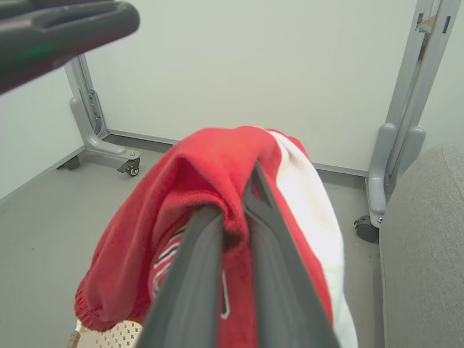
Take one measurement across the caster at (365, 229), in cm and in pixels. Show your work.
Actual span ≈ 6.8 cm
Endpoints: (358, 219), (375, 242)
Span in pixels = sqrt((375 - 358)^2 + (242 - 219)^2) = 29 px
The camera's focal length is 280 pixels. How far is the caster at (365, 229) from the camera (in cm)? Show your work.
Distance = focal length * actual span / span in pixels = 280 * 6.8 / 29 = 65.7 cm
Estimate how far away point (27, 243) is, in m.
0.728
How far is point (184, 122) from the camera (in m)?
0.947
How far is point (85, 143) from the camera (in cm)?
96.7
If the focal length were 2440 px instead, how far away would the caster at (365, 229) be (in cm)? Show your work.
Distance = focal length * actual span / span in pixels = 2440 * 6.8 / 29 = 572.1 cm
